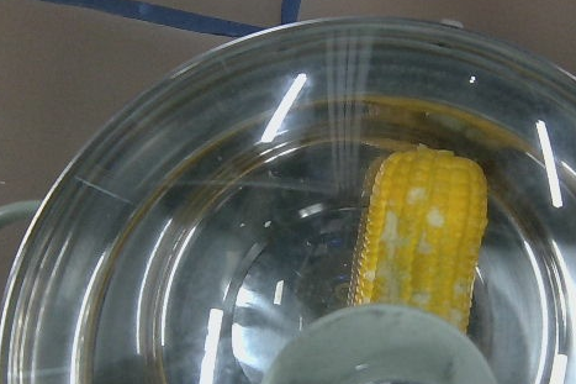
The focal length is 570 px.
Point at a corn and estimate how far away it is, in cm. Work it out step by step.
Pixel: (423, 225)
Edges: (363, 224), (479, 245)
Span in pixels = √((479 - 363)² + (245 - 224)²) = 118 px
Physical span ≈ 5.0 cm
Depth = focal length · physical span / span in pixels = 570 · 5.0 / 118 = 24.2 cm
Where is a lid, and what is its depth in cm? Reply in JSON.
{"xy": [194, 237], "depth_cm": 24.0}
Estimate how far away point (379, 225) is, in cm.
23.8
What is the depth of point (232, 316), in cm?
27.3
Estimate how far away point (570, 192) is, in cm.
21.5
